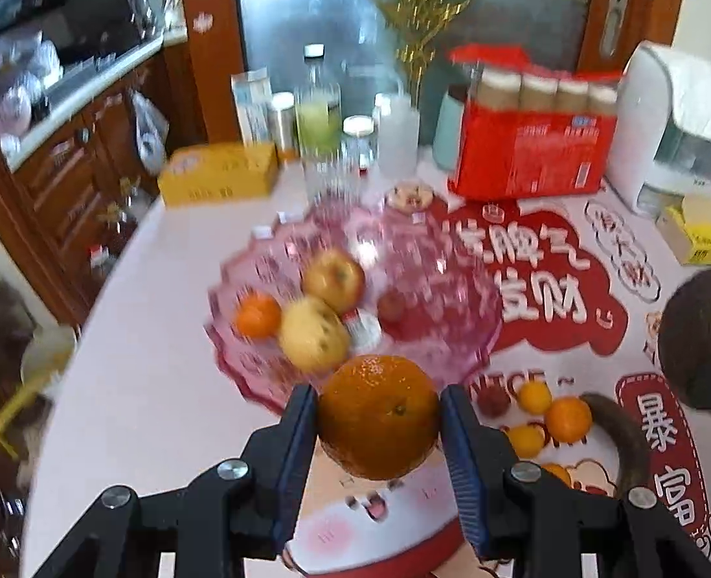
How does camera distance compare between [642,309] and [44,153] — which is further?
[44,153]

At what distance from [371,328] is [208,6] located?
570mm

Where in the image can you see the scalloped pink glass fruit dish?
(466, 310)

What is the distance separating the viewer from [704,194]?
464 mm

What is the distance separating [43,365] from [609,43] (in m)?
1.760

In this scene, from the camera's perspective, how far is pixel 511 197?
0.562 m

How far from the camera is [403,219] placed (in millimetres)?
446

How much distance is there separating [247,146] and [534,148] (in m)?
0.444

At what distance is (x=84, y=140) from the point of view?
1185 millimetres

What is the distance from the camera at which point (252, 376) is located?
325 millimetres

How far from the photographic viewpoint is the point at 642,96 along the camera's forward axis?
454mm

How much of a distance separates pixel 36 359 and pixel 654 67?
5.864 ft

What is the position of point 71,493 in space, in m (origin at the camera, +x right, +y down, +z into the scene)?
(-0.293, 0.205, 0.290)

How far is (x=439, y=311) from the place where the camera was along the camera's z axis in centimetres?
40.8

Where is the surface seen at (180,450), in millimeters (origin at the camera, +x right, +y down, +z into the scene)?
(-168, 152, 333)

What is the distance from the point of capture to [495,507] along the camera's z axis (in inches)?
2.69

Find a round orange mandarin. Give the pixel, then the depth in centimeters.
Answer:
[377, 415], 10.7 centimeters

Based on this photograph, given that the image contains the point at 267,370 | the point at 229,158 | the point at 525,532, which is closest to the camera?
the point at 525,532

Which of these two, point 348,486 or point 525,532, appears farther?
point 348,486
